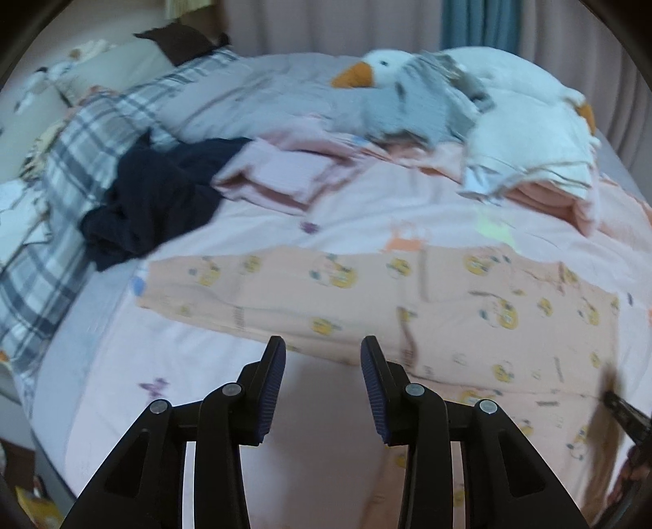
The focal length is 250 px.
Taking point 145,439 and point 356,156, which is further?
point 356,156

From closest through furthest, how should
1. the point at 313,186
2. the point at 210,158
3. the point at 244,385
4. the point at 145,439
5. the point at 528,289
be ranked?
1. the point at 145,439
2. the point at 244,385
3. the point at 528,289
4. the point at 313,186
5. the point at 210,158

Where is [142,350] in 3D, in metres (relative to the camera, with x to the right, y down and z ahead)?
(-0.226, 0.090, 0.241)

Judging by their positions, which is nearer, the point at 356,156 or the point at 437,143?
the point at 437,143

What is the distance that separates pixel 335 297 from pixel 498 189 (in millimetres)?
309

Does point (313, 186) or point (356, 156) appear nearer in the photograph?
point (313, 186)

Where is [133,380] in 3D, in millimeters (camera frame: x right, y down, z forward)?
(-232, 124, 220)

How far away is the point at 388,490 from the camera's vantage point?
0.498 ft

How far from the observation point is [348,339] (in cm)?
23.7

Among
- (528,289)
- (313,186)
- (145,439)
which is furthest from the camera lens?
(313,186)

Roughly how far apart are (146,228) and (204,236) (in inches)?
3.51

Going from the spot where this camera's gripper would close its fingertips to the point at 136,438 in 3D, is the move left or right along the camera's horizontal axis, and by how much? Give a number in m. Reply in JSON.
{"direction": "left", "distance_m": 0.057}

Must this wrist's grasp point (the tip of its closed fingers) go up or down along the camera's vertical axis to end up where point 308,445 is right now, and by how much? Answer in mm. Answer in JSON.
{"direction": "down", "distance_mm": 112}

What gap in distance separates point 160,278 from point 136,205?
0.11 m

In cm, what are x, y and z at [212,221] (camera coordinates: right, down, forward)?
(-17.0, -8.6, 34.5)

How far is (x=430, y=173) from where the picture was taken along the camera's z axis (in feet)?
1.24

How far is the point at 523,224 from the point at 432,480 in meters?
0.39

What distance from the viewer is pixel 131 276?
0.30 metres

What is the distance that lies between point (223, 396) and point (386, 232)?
274 mm

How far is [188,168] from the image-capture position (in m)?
0.37

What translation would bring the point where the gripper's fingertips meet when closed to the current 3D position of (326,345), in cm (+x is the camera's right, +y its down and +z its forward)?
(0.1, 3.0, 10.5)

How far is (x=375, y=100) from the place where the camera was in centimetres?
38.1

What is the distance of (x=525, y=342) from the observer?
0.671ft

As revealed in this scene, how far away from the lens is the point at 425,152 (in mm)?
357

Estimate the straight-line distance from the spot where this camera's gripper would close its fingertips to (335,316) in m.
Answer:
0.12

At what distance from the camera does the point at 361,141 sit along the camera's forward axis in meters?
0.39

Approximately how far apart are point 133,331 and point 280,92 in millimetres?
650
